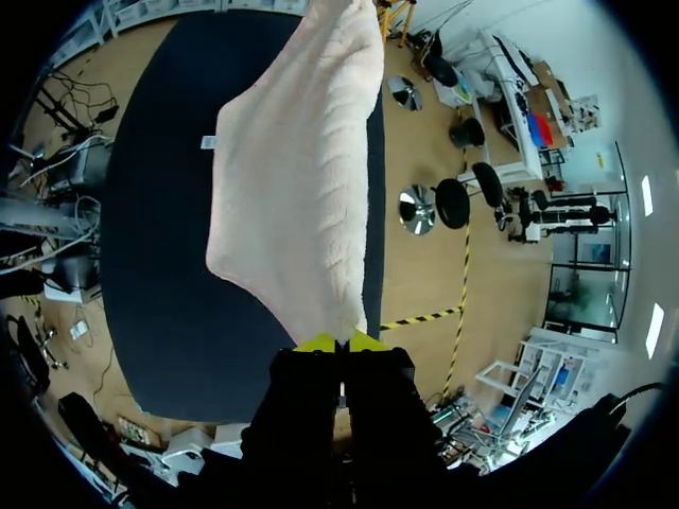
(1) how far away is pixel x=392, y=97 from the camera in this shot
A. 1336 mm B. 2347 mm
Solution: A
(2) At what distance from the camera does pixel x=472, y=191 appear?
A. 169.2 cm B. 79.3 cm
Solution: A
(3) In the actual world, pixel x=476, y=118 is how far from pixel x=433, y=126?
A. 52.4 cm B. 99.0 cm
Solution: A
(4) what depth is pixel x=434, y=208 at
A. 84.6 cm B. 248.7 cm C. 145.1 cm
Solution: C
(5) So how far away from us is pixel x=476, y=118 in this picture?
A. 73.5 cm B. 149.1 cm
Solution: B
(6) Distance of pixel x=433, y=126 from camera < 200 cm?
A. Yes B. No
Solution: A
